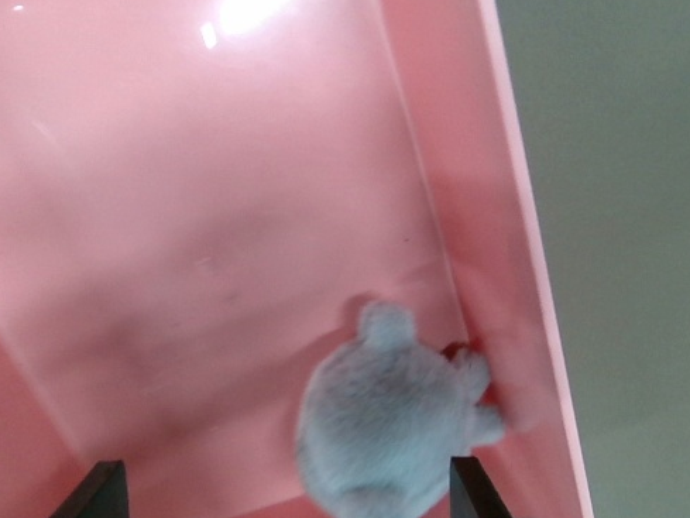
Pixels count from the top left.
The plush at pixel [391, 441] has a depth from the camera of 22.1 cm.
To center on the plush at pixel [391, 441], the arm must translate right.
